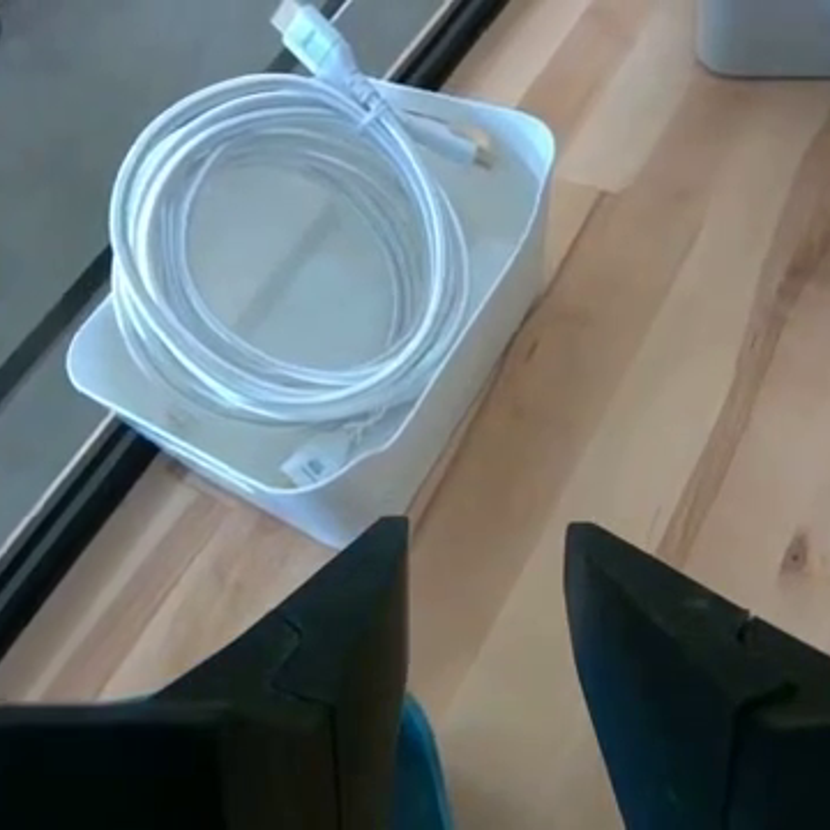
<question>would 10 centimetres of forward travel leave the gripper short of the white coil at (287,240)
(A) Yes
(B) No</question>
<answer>A</answer>
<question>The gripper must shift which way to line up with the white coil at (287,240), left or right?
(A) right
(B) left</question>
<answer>B</answer>
